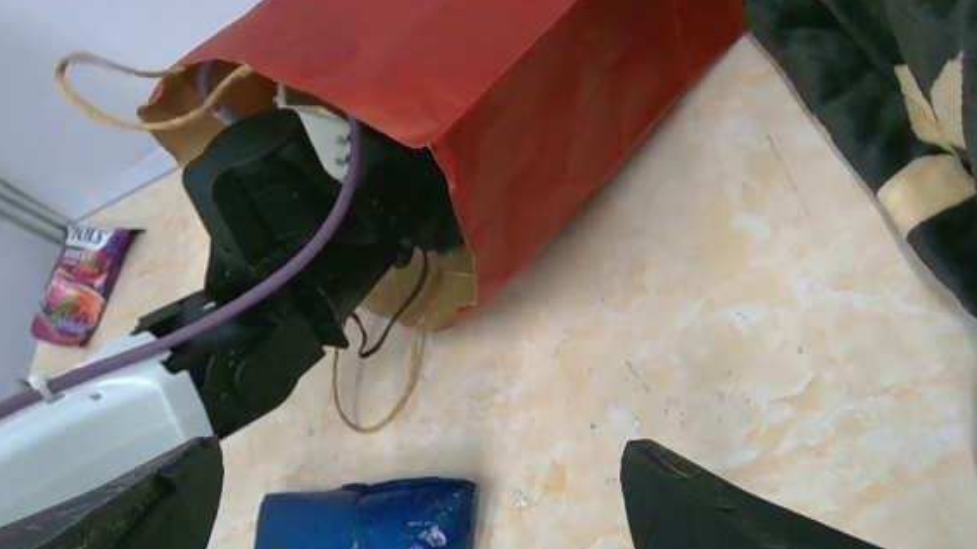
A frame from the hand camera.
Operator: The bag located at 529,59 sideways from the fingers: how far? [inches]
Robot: 1.8in to the right.
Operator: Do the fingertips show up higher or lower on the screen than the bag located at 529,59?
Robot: Lower.
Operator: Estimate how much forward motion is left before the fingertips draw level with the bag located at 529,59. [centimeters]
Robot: Approx. 21.6cm.
